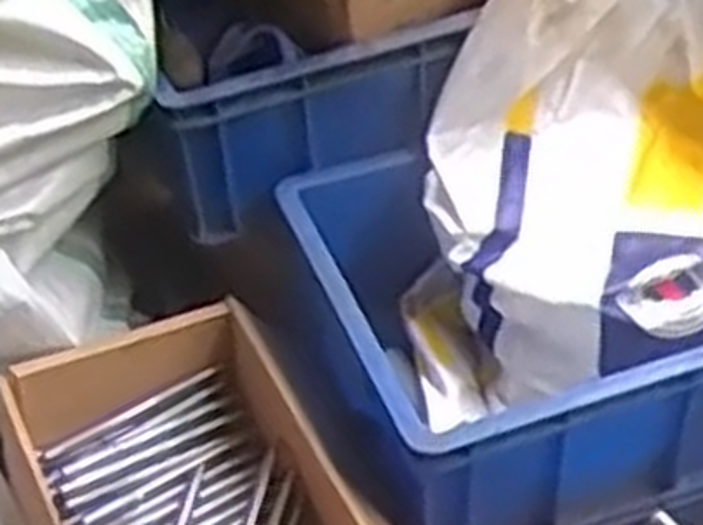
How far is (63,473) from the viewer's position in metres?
1.02

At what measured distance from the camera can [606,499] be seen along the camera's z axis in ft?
3.18

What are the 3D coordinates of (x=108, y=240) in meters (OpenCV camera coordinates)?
(-0.212, -0.019, 1.198)

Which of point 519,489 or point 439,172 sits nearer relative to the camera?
point 519,489

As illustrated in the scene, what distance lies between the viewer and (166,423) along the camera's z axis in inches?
41.73

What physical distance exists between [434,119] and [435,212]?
7.5cm

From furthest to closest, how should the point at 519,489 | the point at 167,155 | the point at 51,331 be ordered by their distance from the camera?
the point at 167,155, the point at 51,331, the point at 519,489

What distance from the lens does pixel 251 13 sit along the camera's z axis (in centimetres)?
105.3

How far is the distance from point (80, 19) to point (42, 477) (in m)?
0.34

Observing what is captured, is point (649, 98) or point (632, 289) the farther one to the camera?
point (649, 98)

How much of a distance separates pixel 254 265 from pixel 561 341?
0.35m

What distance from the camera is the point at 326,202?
3.550ft

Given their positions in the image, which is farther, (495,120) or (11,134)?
(495,120)

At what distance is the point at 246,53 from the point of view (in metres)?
1.01

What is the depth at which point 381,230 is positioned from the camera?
43.39 inches

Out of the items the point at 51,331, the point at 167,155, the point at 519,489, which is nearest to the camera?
the point at 519,489

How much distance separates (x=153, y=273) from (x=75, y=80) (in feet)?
1.02

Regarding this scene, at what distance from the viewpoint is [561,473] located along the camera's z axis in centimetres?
92.2

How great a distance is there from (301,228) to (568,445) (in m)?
0.24

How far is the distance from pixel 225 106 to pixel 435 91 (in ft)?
0.53

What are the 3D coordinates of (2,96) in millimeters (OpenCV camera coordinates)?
(-239, -114, 937)

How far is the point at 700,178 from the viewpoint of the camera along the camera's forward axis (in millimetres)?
1033

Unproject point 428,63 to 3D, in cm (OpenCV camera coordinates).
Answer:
(5.8, -14.9, 104.1)
